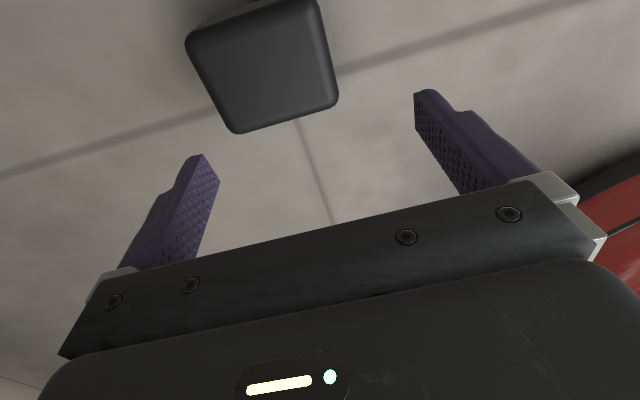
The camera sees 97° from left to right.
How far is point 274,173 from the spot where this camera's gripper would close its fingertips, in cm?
24.8

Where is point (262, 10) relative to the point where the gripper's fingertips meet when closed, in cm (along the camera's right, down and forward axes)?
(-3.6, -10.6, 5.6)

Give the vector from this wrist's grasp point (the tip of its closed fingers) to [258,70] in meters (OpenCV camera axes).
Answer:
(-0.043, -0.073, 0.078)

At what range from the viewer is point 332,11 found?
27.2cm

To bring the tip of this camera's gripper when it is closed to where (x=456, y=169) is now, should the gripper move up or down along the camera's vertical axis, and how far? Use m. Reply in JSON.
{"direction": "down", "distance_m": 0.020}

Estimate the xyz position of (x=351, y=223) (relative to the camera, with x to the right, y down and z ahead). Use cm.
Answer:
(0.7, 0.6, 6.7)

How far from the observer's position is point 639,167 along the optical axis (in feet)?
1.237

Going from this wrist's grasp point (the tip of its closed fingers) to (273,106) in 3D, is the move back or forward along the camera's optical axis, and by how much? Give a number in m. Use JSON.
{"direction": "forward", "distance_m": 0.098}

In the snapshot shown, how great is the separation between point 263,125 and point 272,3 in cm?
9.4

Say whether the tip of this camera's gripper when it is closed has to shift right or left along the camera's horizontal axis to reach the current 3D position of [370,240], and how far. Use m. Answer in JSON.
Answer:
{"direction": "right", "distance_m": 0.017}

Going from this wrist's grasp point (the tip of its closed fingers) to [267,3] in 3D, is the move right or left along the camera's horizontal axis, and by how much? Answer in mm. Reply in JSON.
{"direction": "left", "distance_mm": 33}

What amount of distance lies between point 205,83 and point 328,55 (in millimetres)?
103

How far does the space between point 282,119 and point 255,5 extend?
0.089 metres

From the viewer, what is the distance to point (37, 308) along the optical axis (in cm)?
56.7

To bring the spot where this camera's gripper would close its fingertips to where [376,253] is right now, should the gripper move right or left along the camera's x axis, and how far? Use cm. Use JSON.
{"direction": "right", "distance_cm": 1.8}

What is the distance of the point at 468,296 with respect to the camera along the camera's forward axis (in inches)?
1.86

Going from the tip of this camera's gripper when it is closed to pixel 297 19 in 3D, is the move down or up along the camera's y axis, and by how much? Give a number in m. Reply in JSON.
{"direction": "up", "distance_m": 0.100}

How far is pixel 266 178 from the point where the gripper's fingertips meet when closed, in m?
0.255

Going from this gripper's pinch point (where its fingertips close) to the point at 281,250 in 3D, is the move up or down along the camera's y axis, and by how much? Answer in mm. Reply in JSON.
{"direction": "down", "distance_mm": 43}

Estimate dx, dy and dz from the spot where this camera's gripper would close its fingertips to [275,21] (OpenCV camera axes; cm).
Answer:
(-2.6, -9.9, 5.7)
